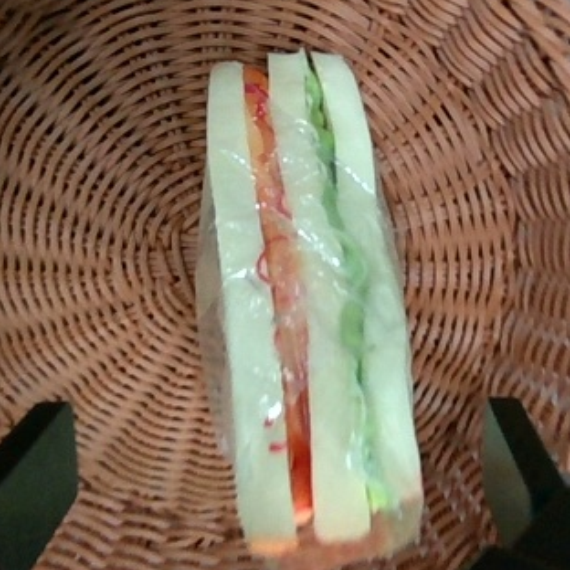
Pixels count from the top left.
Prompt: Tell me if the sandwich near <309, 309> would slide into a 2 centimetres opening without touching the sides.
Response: nope

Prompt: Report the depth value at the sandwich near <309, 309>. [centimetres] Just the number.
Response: 17.8

